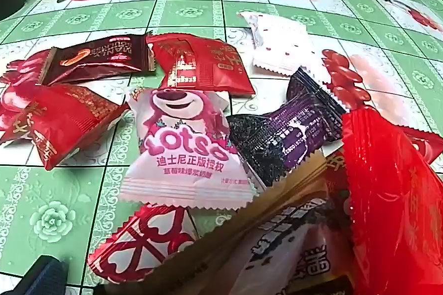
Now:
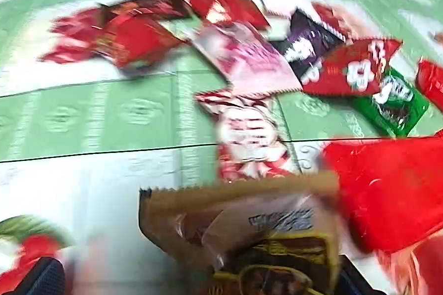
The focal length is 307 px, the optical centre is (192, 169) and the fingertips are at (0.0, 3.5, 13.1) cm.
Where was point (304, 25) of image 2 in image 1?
[304, 97]
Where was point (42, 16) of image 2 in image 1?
[1, 56]
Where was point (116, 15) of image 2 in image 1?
[63, 67]
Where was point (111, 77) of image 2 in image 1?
[35, 162]
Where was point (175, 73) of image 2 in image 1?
[109, 166]
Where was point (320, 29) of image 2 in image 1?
[324, 103]
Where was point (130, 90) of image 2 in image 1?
[50, 185]
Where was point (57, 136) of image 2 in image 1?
out of view
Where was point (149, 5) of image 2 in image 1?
[103, 55]
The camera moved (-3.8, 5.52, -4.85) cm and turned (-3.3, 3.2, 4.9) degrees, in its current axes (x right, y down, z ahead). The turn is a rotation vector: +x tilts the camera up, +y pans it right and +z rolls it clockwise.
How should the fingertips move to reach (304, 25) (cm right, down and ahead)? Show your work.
In image 1: (304, 97)
Lens distortion: too large to triangulate
Depth ≈ 19.7 cm
Right of the camera ≈ 8.3 cm
Down from the camera ≈ -10.6 cm
Offset = (right, down, depth) - fingertips = (8.3, -10.6, 19.7) - (0.0, 3.5, 13.1) = (8.3, -14.1, 6.6) cm
Between the fingers? no
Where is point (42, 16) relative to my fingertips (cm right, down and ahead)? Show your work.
In image 1: (1, 56)
Lens distortion: too large to triangulate
Depth ≈ 24.7 cm
Right of the camera ≈ -14.8 cm
Down from the camera ≈ -15.0 cm
Offset = (right, down, depth) - fingertips = (-14.8, -15.0, 24.7) - (0.0, 3.5, 13.1) = (-14.8, -18.5, 11.6) cm
Between the fingers? no
